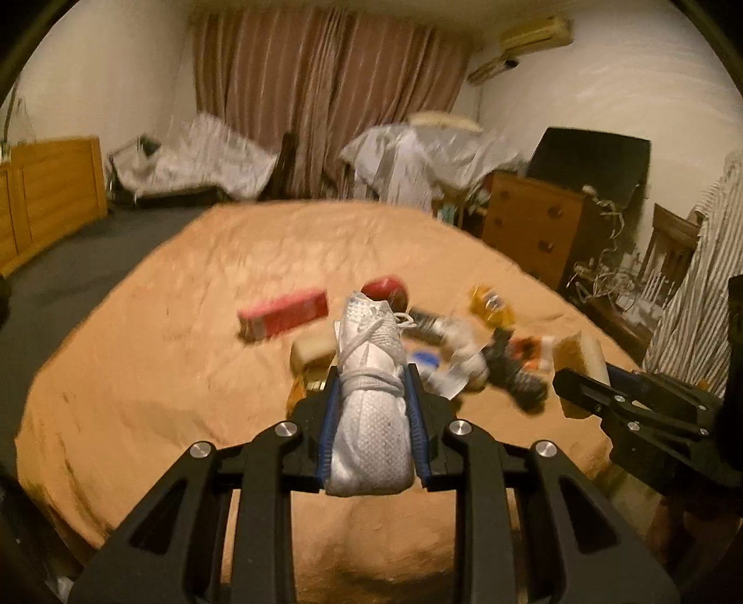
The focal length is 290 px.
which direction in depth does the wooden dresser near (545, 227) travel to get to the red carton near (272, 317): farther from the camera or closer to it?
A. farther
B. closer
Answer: B.
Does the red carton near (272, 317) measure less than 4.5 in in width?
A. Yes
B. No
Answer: A.
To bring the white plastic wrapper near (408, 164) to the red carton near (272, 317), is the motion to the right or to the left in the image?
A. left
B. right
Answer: A.
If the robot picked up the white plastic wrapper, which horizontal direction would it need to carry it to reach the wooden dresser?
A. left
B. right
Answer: B.
